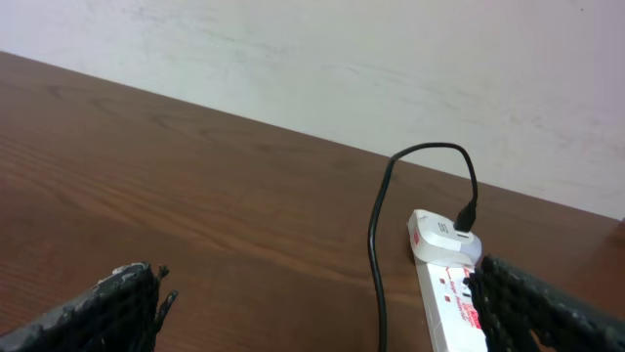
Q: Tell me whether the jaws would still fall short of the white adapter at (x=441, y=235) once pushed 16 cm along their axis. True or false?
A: true
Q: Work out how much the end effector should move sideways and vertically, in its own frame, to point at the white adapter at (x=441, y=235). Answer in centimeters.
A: right by 13.7 cm / down by 12.4 cm
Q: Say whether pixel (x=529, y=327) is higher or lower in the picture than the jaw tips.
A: lower
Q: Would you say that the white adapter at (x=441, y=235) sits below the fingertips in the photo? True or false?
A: false
